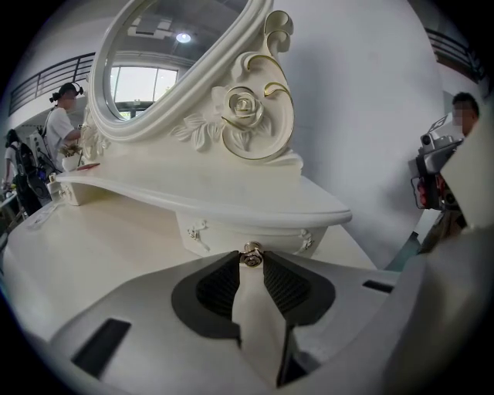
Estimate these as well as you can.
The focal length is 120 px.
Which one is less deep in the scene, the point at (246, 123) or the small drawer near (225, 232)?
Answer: small drawer near (225, 232)
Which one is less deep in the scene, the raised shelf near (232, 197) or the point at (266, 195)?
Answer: raised shelf near (232, 197)
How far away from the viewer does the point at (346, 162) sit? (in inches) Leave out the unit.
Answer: 12.3
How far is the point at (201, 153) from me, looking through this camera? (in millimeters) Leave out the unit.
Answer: 190
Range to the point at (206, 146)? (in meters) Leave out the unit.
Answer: 0.184
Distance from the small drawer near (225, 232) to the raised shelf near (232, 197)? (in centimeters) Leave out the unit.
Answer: 3.7
